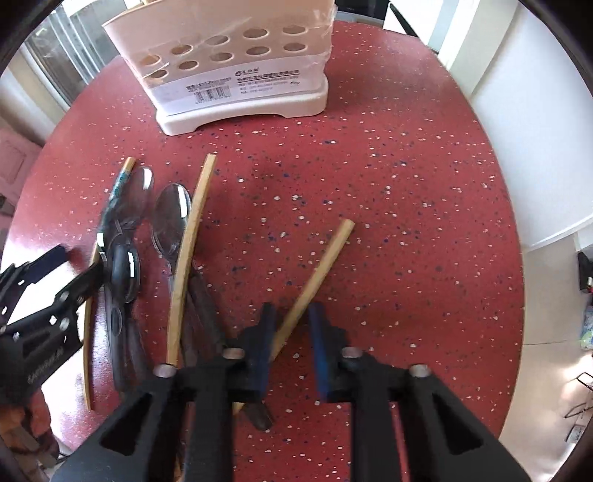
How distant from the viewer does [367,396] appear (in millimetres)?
56

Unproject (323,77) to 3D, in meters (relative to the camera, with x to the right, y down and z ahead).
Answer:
(0.027, -0.141, 0.141)

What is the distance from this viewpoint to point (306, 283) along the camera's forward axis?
0.434 feet

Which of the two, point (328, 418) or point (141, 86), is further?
point (141, 86)

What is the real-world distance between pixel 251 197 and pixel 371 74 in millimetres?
210

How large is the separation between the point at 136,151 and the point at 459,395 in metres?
0.34

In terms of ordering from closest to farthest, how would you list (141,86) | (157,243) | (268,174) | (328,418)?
(328,418), (157,243), (268,174), (141,86)

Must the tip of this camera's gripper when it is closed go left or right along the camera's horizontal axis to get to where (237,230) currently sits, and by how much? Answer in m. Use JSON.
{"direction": "left", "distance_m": 0.035}

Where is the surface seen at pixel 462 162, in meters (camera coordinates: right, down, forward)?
(0.162, -0.086, 0.157)

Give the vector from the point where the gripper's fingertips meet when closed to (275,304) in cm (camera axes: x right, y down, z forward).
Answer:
(-1.0, -0.7, 0.0)

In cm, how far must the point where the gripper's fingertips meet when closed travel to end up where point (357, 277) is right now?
4.5

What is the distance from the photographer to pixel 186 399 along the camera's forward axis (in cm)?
6.3

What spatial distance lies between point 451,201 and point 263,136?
0.16 m

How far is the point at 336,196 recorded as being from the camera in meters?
0.15

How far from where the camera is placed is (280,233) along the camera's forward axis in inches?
5.54

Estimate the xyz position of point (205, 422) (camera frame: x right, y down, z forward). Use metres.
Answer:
(-0.023, 0.045, 0.045)

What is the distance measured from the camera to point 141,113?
0.18 meters

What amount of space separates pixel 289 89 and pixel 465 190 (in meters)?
0.17

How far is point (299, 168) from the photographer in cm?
15.3

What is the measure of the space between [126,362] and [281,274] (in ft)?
0.41

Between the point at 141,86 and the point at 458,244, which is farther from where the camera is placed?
the point at 141,86

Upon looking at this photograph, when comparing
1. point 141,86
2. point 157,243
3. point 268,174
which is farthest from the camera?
point 141,86

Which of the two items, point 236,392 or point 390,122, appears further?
point 390,122

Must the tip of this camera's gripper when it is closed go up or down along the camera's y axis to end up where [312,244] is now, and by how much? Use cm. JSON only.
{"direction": "up", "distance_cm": 4.2}

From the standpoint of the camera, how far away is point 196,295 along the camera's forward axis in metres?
0.13

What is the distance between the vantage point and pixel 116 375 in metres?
0.11
